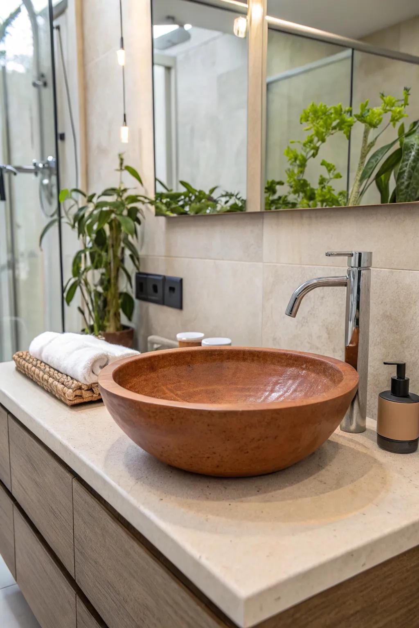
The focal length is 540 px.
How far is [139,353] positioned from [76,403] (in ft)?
0.52

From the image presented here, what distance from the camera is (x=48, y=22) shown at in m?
1.87

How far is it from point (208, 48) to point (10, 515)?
1255 mm

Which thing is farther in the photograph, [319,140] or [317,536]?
[319,140]

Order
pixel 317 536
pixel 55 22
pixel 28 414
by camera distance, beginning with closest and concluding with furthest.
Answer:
1. pixel 317 536
2. pixel 28 414
3. pixel 55 22

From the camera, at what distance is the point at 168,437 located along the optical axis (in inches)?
27.6

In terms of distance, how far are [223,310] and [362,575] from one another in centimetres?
92

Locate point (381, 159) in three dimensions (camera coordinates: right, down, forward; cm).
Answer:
(32, -28, 100)

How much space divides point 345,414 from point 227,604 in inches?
18.7

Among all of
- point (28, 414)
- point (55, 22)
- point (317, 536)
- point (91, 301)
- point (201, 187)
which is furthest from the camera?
point (55, 22)

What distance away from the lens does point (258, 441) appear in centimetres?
68

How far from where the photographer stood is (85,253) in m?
1.85

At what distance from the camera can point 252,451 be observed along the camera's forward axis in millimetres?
689

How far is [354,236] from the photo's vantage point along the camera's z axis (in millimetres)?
1062

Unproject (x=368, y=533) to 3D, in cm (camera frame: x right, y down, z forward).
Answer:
(18, 25, 62)

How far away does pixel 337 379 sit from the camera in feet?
2.81

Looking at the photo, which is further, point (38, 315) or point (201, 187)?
point (38, 315)

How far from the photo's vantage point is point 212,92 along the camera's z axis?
4.73 feet

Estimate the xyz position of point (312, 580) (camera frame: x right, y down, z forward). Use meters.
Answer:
(0.11, 0.28, 0.56)

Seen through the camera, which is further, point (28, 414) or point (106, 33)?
point (106, 33)

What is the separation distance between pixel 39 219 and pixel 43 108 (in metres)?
0.38

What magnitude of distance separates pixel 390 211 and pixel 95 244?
1107mm

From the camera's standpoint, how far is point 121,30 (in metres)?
1.82
